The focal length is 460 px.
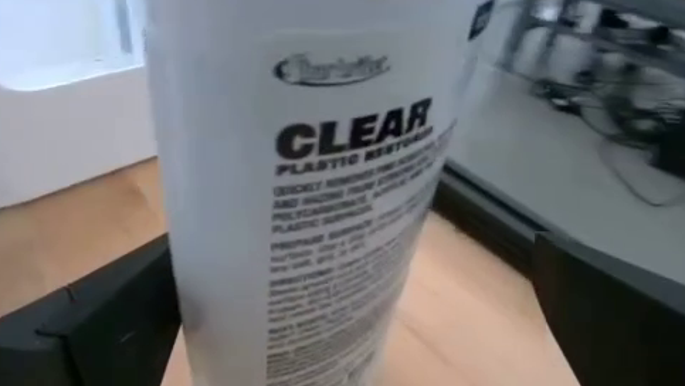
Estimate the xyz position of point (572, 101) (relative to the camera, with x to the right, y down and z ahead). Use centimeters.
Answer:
(123.3, -49.4, 248.8)

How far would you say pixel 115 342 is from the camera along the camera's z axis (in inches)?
2.83

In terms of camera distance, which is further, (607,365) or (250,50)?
(607,365)

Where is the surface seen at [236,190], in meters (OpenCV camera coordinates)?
(-0.015, 0.000, 0.063)

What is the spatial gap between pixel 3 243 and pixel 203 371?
14.4 cm

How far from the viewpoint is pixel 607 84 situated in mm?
2722

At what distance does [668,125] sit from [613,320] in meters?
2.70

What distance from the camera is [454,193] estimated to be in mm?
232

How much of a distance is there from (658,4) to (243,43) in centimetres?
268.0

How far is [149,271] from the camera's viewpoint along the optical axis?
82 mm

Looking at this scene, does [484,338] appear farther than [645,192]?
No

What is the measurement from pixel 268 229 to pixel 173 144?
0.060 feet

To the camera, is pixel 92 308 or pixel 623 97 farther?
pixel 623 97

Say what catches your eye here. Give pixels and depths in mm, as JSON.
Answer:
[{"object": "bottle", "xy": [319, 169], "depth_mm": 63}]

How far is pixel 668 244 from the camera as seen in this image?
1680 mm

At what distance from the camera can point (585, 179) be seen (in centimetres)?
193.7

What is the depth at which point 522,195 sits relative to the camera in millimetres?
1793

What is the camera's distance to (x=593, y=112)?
242.8 cm
